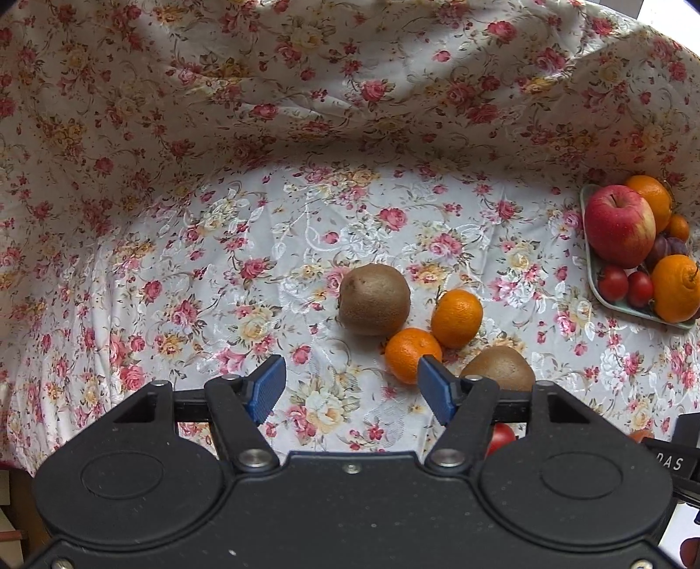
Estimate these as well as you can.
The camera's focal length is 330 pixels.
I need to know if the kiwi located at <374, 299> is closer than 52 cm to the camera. Yes.
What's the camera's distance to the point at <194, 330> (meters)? The point at <194, 330> sits about 0.264 m away.
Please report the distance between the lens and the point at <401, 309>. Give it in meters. Estimated at 0.226 m.
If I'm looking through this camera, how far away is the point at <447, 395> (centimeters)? The point at <447, 395> sits about 9.9 cm away.
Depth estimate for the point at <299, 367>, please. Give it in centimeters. About 24.7 cm from the camera.
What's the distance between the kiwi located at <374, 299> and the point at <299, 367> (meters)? Just about 0.082 m.
